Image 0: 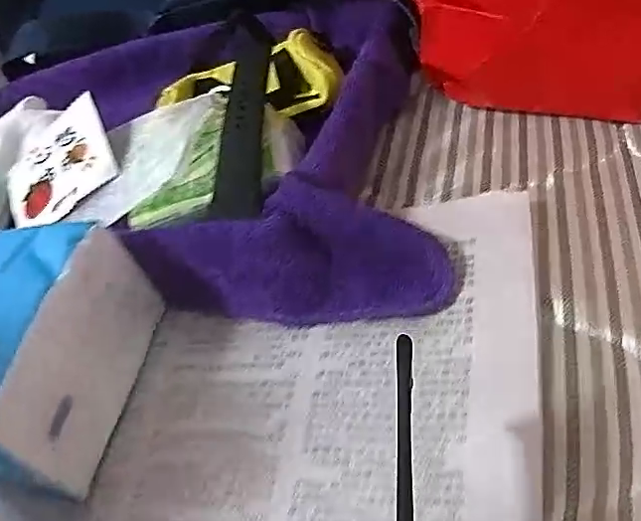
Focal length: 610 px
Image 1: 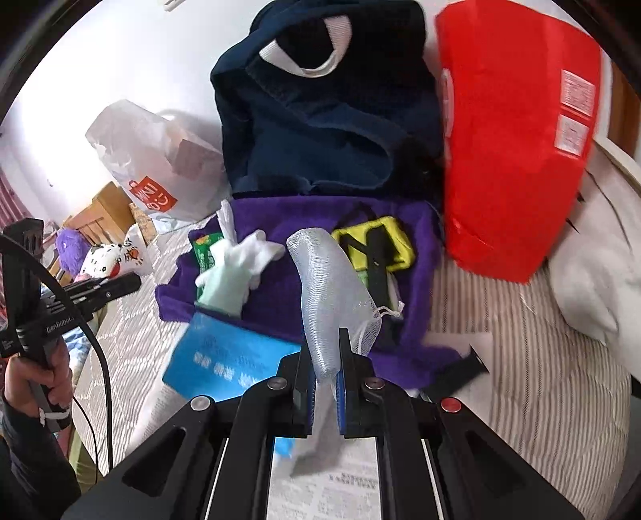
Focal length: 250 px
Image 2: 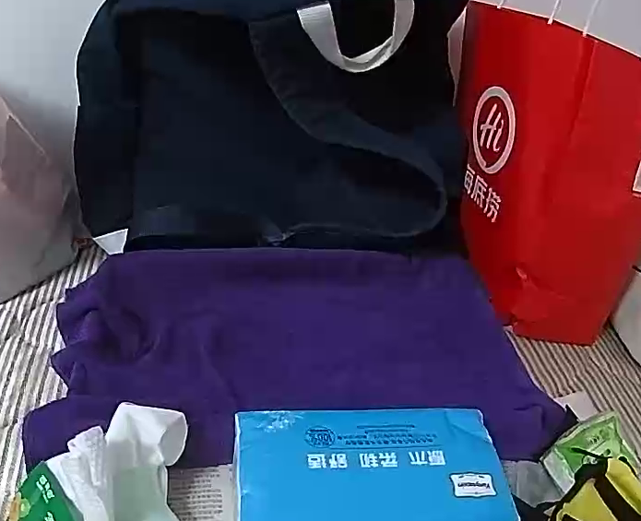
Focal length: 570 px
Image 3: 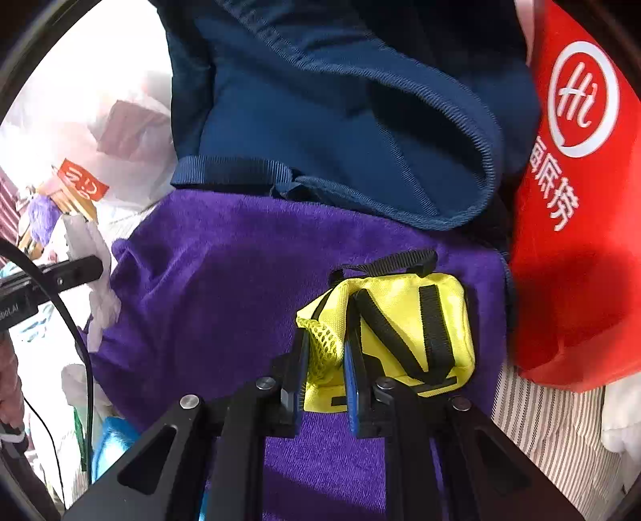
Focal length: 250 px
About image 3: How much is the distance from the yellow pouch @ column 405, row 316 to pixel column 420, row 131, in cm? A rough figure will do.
13
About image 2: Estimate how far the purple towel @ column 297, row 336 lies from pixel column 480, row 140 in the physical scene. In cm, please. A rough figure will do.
27
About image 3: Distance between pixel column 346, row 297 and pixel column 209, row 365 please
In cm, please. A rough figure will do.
12
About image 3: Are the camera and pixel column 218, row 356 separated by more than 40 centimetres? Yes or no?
no
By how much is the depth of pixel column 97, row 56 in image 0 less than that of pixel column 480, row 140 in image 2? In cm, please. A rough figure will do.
13
